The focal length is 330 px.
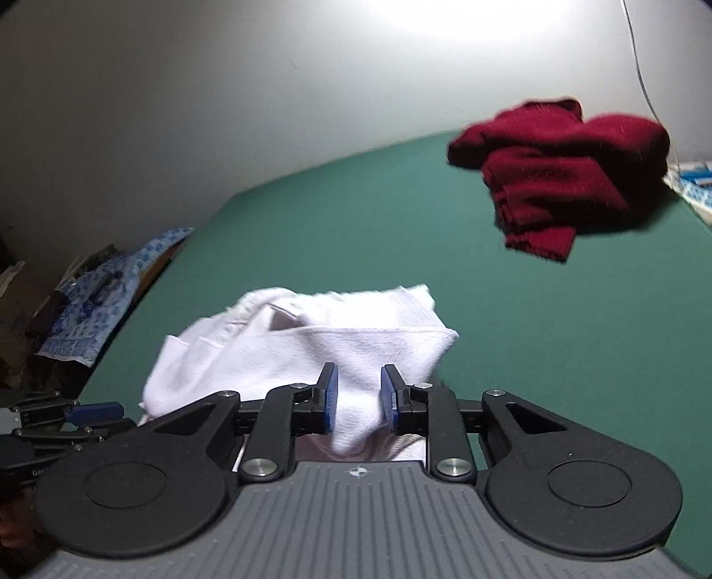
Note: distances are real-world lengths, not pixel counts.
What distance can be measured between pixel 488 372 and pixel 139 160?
3.490ft

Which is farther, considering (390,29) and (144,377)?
(390,29)

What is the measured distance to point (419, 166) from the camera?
52.4 centimetres

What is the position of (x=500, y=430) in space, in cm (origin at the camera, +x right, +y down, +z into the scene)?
(3.4, 3.4, 7.1)

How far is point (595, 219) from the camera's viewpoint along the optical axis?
0.844 ft

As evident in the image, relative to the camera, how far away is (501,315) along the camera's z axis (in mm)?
235

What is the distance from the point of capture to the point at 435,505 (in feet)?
0.156

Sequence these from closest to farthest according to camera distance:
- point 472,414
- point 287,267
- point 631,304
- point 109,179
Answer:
point 472,414 < point 631,304 < point 287,267 < point 109,179

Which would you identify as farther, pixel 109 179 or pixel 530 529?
pixel 109 179

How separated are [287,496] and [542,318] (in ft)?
0.738

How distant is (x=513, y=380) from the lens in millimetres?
190

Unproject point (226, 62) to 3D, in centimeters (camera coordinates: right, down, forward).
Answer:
(-30.8, -52.5, 58.2)

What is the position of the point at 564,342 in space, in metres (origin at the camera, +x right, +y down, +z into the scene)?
(0.140, 0.035, 0.197)

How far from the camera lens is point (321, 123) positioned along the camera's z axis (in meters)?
0.659

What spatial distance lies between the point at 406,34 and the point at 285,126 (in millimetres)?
340

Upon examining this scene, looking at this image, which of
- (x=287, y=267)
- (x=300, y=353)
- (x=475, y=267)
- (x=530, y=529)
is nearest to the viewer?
(x=530, y=529)

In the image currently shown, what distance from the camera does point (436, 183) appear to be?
453 millimetres

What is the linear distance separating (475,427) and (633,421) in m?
0.139

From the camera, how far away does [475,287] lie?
266mm

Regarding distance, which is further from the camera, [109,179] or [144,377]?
[109,179]

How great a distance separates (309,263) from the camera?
37.2cm

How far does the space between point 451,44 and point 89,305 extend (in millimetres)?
932

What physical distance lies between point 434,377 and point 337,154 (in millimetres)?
621
